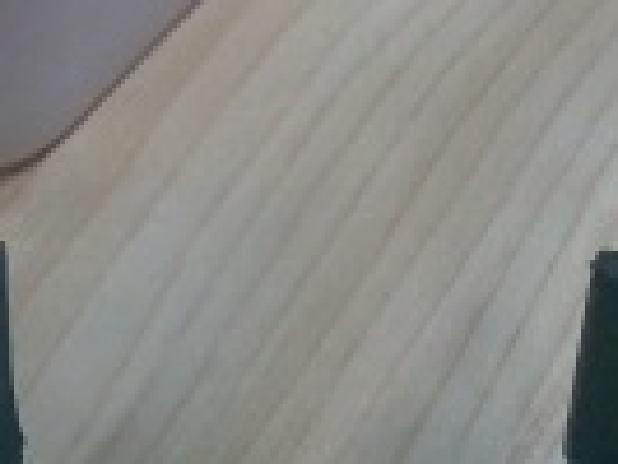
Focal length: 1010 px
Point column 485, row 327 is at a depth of 13.2 centimeters.
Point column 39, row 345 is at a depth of 12.2 centimeters.
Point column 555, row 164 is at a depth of 14.9 centimeters.
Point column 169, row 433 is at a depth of 11.8 centimeters.
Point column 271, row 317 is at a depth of 12.9 centimeters.
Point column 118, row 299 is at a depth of 12.7 centimeters.
